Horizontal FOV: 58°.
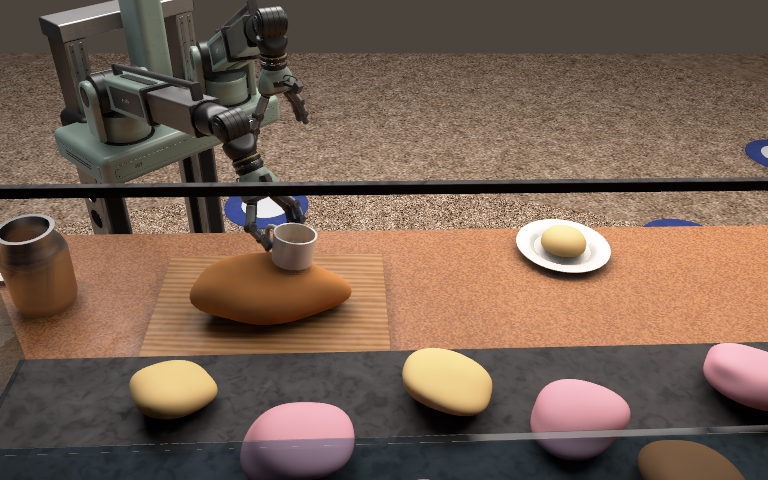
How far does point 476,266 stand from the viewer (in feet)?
5.44

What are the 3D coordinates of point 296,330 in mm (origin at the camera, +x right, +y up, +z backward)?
(-181, -187, -1430)

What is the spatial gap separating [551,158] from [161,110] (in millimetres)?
3022

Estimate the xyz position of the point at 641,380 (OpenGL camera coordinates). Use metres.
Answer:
(0.493, -0.269, -1.323)

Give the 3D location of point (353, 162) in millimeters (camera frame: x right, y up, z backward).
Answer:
(-180, 456, -4065)

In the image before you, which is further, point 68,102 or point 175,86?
point 68,102

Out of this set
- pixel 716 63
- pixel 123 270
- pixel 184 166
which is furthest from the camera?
pixel 716 63

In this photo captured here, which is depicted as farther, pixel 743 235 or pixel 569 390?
pixel 743 235

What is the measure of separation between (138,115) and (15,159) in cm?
283.7

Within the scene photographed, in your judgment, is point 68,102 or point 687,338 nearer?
point 687,338

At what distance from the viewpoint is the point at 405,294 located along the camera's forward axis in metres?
1.57

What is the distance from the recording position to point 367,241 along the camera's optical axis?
5.695ft

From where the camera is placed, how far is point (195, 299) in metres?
1.40

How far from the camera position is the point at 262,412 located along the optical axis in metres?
1.24

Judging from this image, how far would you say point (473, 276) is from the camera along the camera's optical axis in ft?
5.34

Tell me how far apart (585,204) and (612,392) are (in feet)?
8.74

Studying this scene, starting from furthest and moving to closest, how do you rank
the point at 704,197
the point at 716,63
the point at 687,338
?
the point at 716,63, the point at 704,197, the point at 687,338

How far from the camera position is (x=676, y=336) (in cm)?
147.0

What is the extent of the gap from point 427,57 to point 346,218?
242.8 cm

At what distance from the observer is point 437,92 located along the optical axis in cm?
494.2

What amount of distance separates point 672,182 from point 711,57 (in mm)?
5180

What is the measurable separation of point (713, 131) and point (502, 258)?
346.1 cm

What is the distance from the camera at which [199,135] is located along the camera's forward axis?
144.7 cm
